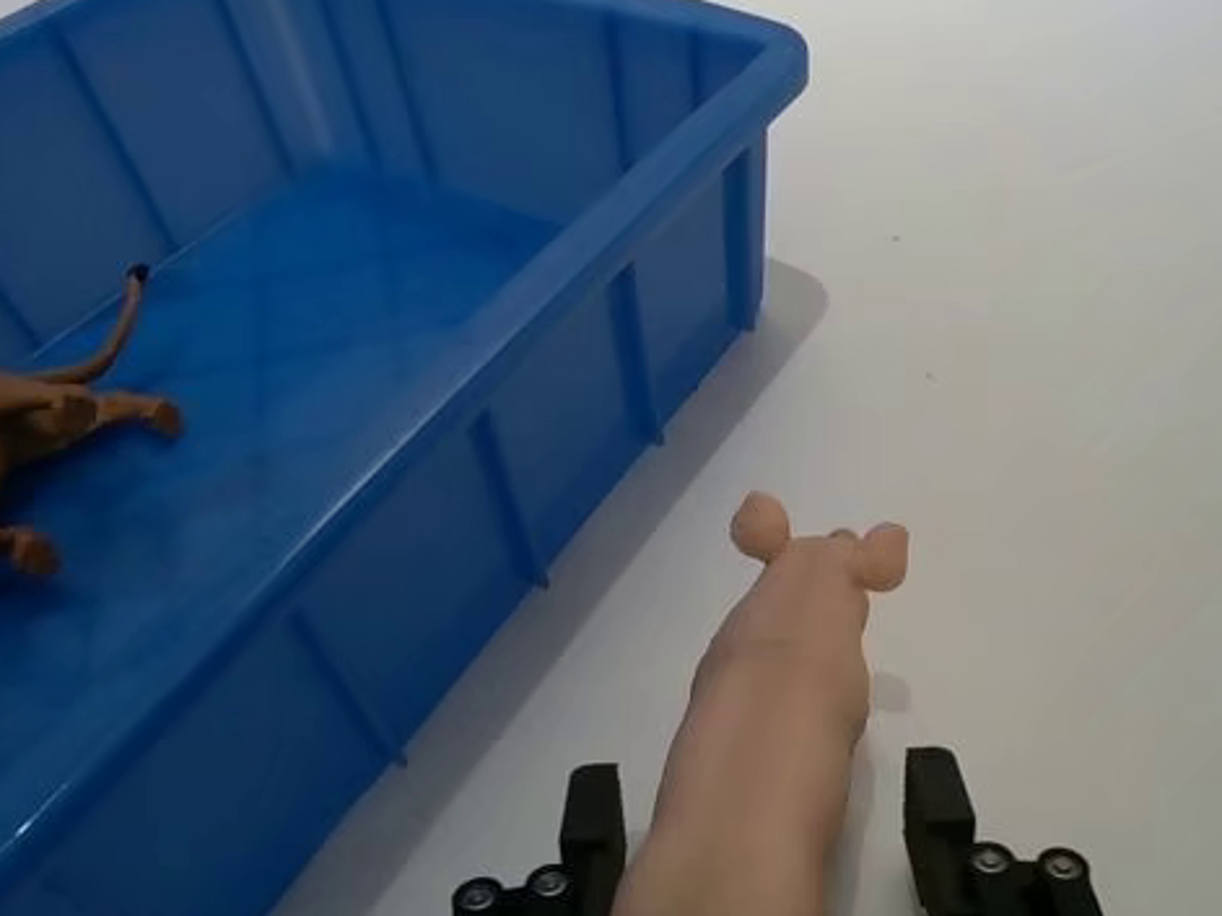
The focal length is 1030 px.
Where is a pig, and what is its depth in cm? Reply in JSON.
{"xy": [766, 712], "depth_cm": 16.1}
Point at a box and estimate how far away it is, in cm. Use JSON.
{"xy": [660, 299], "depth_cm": 22.1}
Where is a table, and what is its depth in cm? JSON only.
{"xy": [1205, 429], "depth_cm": 24.9}
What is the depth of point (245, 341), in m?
0.271
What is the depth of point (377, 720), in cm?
18.3
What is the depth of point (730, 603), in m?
0.220
